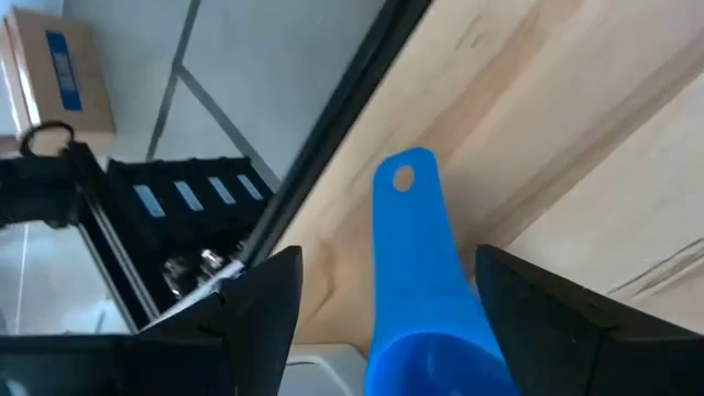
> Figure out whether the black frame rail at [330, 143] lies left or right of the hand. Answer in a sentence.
Relative to the gripper, the black frame rail at [330, 143] is on the left.
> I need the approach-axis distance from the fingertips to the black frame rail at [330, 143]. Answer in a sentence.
The approach depth from the fingertips to the black frame rail at [330, 143] is about 4.1 inches.
